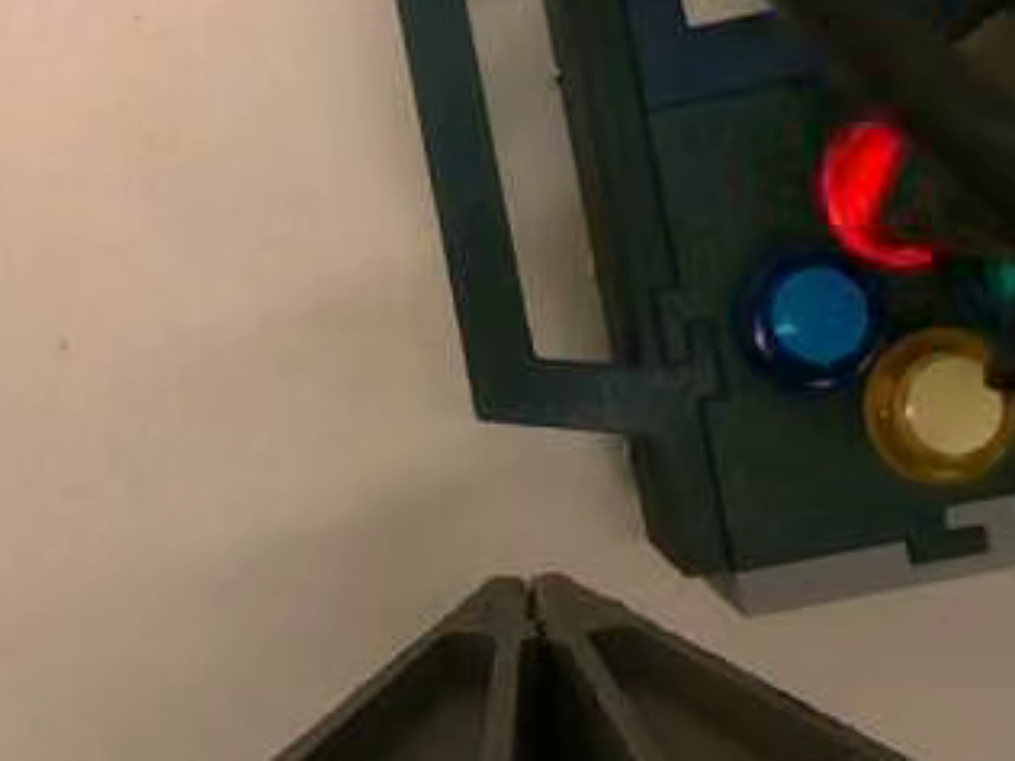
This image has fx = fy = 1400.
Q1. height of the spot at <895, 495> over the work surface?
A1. 8.7 centimeters.

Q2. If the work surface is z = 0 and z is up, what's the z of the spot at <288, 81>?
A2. 0.0 centimeters.

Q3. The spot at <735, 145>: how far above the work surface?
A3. 8.7 centimeters.

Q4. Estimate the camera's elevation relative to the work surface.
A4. 38.2 centimeters.

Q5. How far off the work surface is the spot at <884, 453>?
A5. 8.8 centimeters.

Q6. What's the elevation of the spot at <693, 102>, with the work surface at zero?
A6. 8.7 centimeters.

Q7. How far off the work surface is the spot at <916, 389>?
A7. 9.5 centimeters.

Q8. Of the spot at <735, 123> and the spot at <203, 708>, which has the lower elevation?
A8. The spot at <203, 708>.

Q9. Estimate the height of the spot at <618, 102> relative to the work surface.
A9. 8.7 centimeters.

